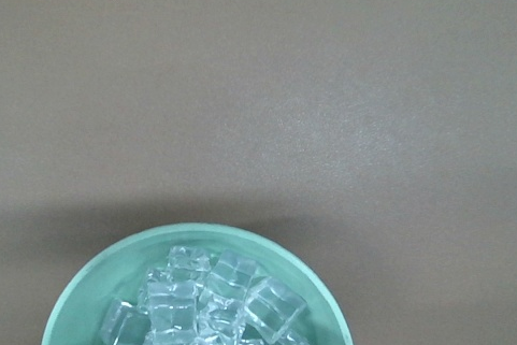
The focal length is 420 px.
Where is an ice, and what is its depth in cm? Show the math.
Position in the image: (274, 306)
Opposite edges: (252, 288), (289, 325)
Size in the image = √((289 - 252)² + (325 - 288)²) = 52 px
Actual size ≈ 2.5 cm
Distance from the camera = focal length · actual size / size in the image = 420 · 2.5 / 52 = 20.2 cm
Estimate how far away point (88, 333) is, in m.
0.197
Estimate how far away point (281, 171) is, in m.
0.216
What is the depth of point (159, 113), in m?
0.214
